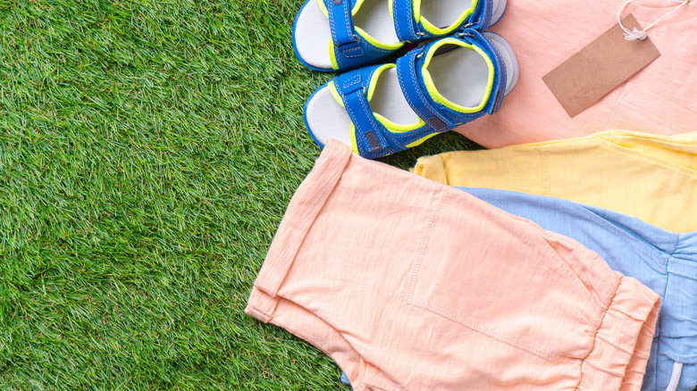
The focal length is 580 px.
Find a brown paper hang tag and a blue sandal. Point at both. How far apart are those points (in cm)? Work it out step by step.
Brown paper hang tag: at (600, 68), depth ≈ 48.2 cm
Blue sandal: at (415, 95), depth ≈ 47.3 cm
Offset across the image ≈ 15.7 cm
Depth offset = 48.2 − 47.3 = 0.9 cm
Total distance = √(offset across the image² + depth offset²) = √(15.7² + 0.9²) = 15.7 cm
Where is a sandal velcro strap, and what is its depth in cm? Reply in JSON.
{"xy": [362, 113], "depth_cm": 49.3}
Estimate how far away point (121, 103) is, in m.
0.53
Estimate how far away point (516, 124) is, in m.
0.50
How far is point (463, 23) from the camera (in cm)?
48.4
